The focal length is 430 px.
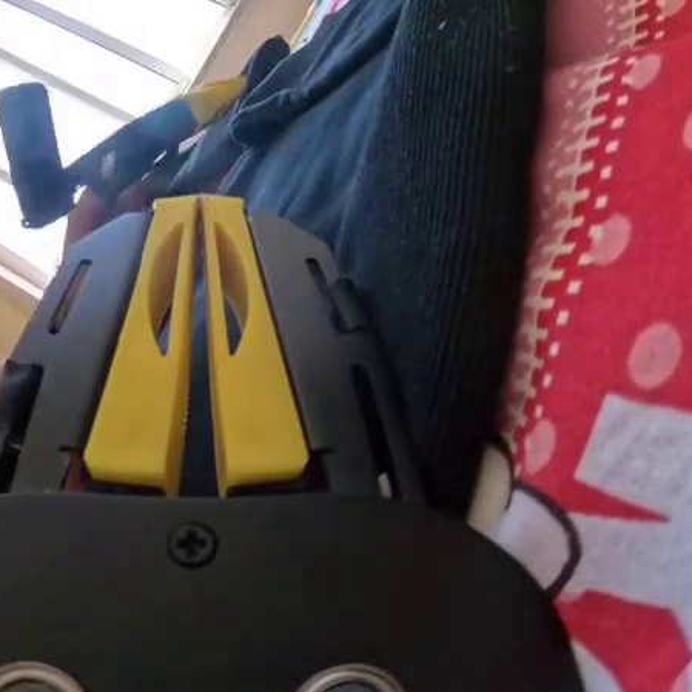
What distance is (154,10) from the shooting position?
1684mm

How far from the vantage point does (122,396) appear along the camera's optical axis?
0.07 m

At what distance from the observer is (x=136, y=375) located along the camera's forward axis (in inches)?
2.74

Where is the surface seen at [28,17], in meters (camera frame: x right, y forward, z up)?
(-1.654, 1.403, 1.749)

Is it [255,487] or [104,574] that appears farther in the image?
[255,487]

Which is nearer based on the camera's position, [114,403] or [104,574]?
[104,574]

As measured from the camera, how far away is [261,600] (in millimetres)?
50

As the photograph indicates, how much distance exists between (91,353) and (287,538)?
0.05 meters

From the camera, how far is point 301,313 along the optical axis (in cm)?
8.7

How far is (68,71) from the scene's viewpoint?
62.92 inches

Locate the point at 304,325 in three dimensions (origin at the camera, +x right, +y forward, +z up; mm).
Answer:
(-8, 85, 4)

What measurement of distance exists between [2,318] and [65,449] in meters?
2.30

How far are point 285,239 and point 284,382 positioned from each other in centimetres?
3.9

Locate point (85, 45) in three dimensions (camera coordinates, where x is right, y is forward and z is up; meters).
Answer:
(-1.321, 1.592, 1.572)

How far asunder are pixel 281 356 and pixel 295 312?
0.035ft

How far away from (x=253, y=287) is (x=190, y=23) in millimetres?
2532

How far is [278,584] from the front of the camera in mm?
52

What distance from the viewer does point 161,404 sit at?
0.07 metres

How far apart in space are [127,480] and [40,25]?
106.17 inches

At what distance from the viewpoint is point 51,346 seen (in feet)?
0.22
